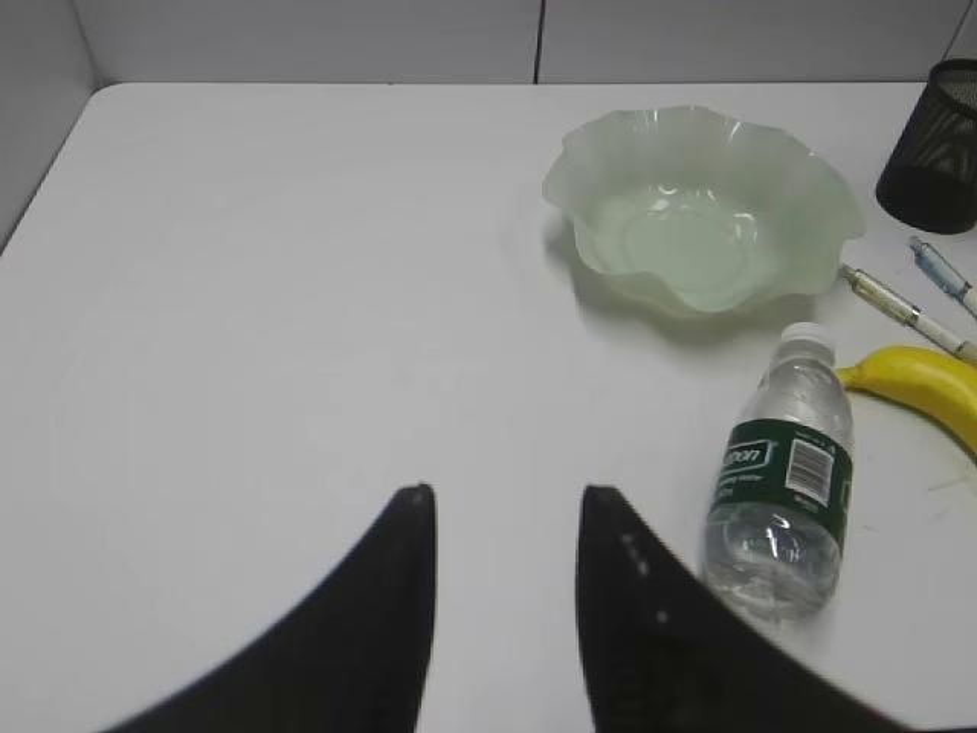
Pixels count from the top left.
the banana distance (gripper tips): 40.6 cm.
Euclidean distance to the bottle from fingertips: 26.1 cm.
